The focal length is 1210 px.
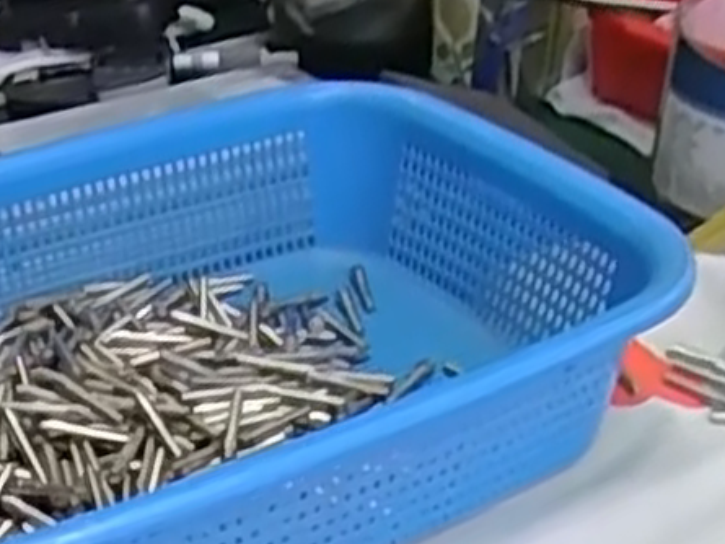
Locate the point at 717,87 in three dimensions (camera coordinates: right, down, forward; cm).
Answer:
(13.2, -6.8, 48.2)

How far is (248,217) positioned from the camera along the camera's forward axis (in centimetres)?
50.0

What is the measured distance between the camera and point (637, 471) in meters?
0.395

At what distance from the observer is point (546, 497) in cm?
38.6

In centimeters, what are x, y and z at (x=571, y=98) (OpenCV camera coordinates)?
(10.7, -8.9, 65.5)

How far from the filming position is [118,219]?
469mm

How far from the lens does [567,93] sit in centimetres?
65.7

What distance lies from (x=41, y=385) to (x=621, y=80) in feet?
1.256

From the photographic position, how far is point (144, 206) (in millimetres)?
474

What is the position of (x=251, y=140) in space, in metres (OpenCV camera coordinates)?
(-0.045, -0.053, 0.492)

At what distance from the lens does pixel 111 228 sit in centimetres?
46.9

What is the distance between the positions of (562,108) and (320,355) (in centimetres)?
27.0

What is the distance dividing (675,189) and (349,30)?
251mm

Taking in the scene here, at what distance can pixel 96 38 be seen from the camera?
0.689m

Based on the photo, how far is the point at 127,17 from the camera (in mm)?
681

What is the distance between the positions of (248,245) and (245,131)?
0.155 feet
